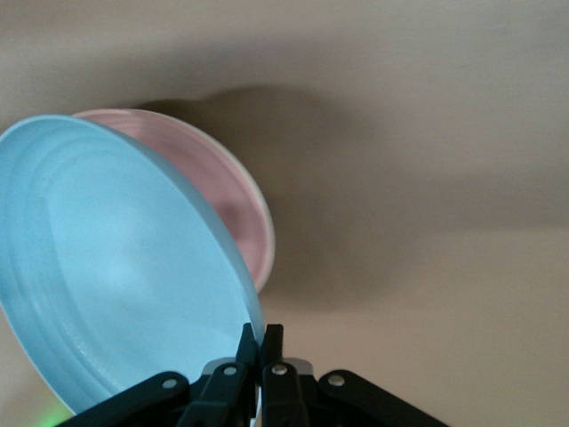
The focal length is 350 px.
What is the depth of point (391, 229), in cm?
28.0
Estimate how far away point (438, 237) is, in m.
0.275
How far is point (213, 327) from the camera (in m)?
0.188
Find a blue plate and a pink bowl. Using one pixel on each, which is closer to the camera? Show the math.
Blue plate: at (127, 285), depth ~ 20.8 cm
Pink bowl: at (222, 180), depth ~ 25.6 cm
Compare the depths: 20.8 < 25.6
Closer to the camera: blue plate
